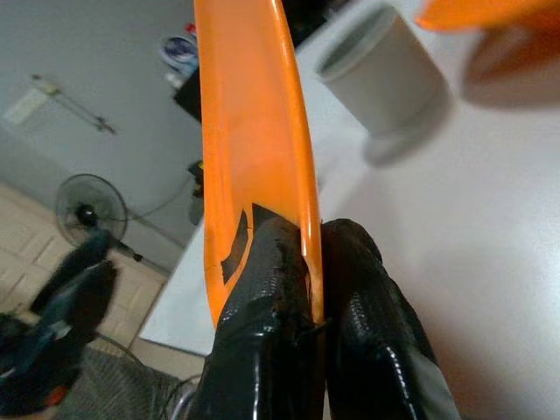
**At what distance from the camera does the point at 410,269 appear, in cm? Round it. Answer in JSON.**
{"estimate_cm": 22}

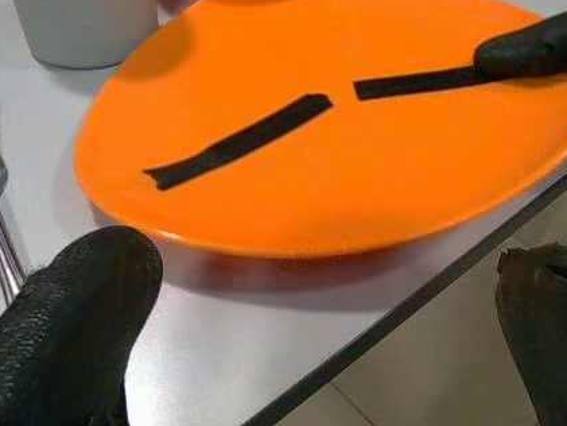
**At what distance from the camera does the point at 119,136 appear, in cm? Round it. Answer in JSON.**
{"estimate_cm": 25}

